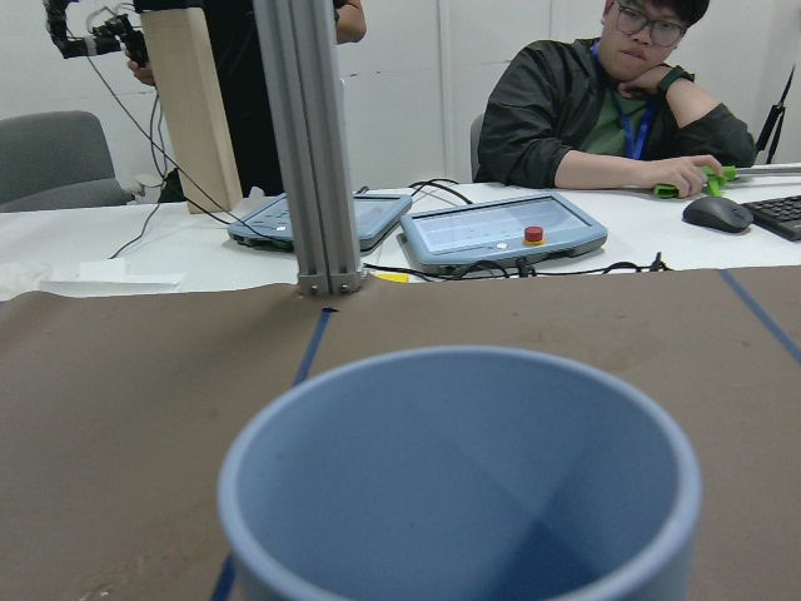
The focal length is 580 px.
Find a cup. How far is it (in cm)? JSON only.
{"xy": [593, 466], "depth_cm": 15.3}
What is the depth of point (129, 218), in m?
1.261
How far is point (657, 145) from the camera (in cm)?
125.0
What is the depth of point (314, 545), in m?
0.152
